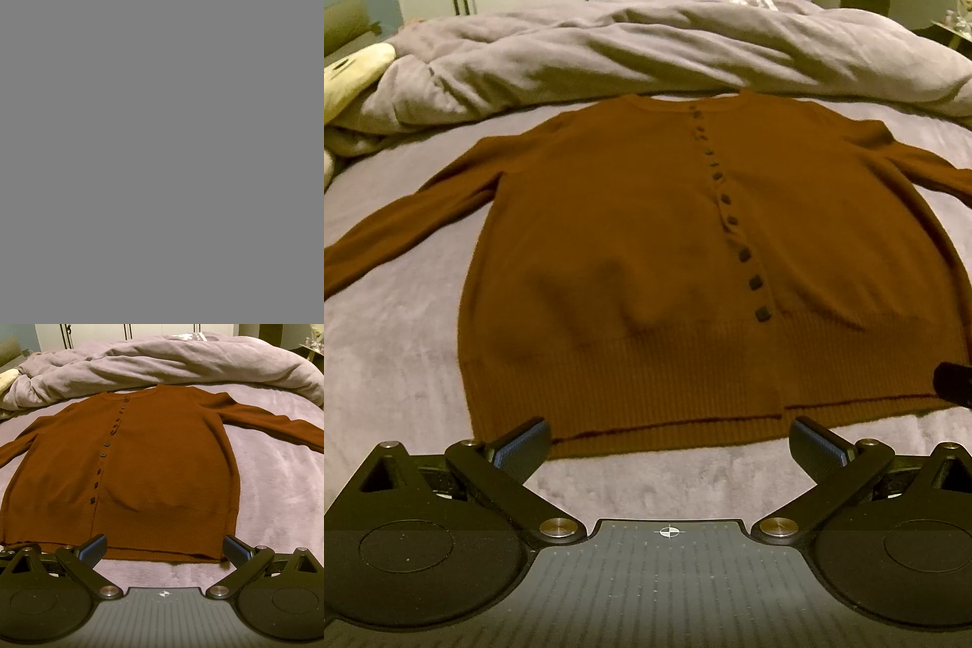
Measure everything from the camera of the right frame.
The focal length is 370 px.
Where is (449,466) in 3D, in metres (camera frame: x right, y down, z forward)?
(-0.051, 0.036, 0.080)

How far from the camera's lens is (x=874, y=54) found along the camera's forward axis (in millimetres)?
437

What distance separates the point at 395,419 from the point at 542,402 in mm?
130

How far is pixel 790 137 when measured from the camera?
0.412 metres

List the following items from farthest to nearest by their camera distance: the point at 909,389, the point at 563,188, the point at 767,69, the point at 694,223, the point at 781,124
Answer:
1. the point at 767,69
2. the point at 781,124
3. the point at 563,188
4. the point at 694,223
5. the point at 909,389

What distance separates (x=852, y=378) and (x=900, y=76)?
62.8cm

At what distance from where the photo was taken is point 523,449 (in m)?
0.109

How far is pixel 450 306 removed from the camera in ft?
0.960

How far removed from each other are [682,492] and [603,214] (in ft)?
0.784

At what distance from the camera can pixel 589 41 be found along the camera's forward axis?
1.578 ft

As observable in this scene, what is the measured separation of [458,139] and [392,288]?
33.6cm

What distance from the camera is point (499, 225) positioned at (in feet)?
1.105

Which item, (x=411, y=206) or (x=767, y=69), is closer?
(x=411, y=206)

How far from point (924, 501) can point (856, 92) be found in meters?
0.705

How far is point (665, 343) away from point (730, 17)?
589mm

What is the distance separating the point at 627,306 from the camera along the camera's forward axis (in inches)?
10.42

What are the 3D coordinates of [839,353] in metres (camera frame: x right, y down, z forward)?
(0.135, 0.021, 0.238)

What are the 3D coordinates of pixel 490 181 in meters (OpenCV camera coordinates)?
(-0.177, -0.159, 0.369)

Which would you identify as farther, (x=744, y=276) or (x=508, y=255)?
(x=508, y=255)

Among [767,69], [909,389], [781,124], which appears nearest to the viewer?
[909,389]

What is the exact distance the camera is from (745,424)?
22.7cm

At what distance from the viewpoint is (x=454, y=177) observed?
41.4cm

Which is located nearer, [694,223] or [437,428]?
[437,428]
